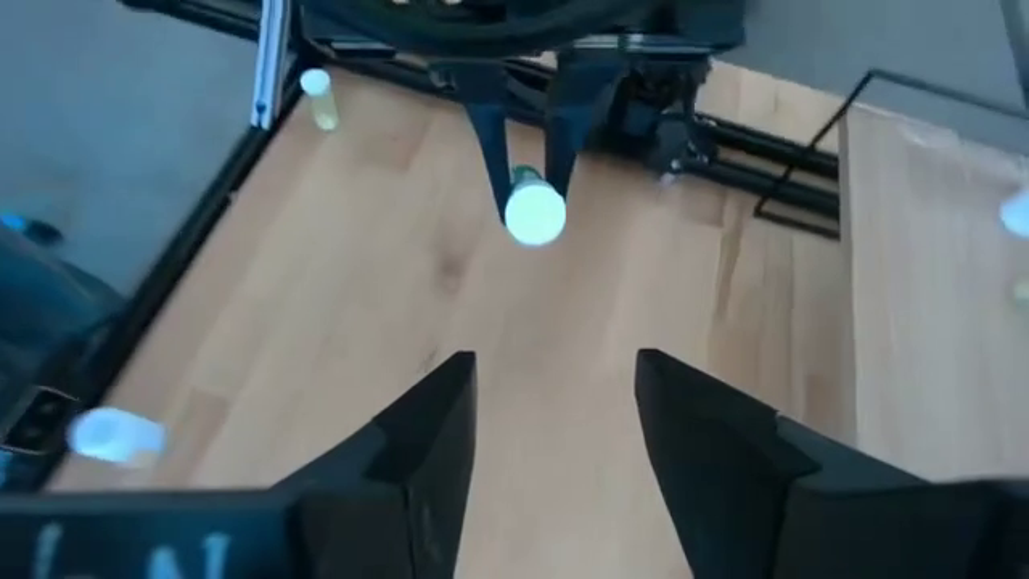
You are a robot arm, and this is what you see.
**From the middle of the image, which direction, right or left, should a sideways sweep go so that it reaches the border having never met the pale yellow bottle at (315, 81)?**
Right

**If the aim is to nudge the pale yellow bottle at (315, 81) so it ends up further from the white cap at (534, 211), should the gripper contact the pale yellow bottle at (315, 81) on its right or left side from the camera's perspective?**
Right

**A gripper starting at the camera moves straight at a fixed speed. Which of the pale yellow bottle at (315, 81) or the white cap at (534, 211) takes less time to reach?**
The white cap

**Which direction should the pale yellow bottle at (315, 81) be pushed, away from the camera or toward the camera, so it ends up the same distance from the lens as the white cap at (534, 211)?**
Toward the camera

